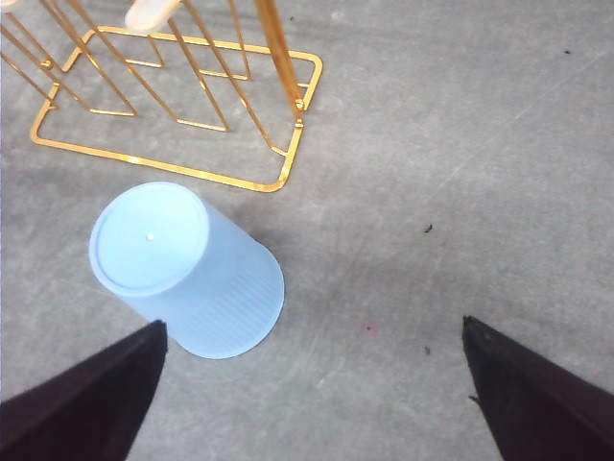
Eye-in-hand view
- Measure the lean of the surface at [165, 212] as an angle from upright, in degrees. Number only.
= 89
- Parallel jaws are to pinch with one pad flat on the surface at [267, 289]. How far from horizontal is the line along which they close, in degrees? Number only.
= 6
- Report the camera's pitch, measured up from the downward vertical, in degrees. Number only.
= 24
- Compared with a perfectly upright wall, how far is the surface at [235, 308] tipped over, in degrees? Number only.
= 6
